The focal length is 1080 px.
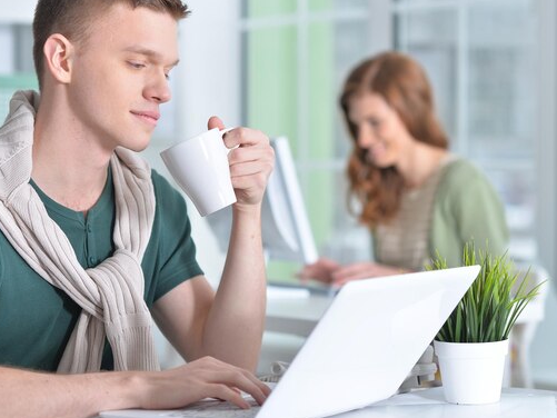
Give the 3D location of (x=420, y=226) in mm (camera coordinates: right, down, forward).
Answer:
(417, 50, 3183)

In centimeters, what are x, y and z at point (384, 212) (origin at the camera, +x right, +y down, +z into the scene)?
(32, 1, 327)

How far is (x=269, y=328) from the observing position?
230 centimetres

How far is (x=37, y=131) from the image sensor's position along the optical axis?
1.68 meters

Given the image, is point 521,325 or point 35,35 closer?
point 35,35

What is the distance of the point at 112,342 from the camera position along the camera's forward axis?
1591 mm

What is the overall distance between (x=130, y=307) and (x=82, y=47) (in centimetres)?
40

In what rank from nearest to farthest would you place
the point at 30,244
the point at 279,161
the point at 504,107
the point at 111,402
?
the point at 111,402
the point at 30,244
the point at 279,161
the point at 504,107

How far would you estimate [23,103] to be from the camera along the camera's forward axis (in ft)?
5.51

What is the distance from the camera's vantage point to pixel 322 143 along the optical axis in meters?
4.44

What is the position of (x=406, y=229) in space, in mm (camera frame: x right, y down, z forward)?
(379, 61, 3219)

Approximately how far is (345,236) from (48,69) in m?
3.32

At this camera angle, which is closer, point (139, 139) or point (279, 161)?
point (139, 139)

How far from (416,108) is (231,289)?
1.64 metres

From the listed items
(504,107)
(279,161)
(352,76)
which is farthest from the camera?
(504,107)

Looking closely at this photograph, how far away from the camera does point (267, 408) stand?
1.13 meters

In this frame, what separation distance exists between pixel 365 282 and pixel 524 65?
5268mm

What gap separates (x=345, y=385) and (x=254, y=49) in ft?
11.8

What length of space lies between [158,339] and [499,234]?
1055 mm

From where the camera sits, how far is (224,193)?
1.51 m

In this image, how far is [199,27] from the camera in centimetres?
465

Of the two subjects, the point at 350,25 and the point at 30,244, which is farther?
the point at 350,25

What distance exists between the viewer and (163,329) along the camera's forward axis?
1.85 meters
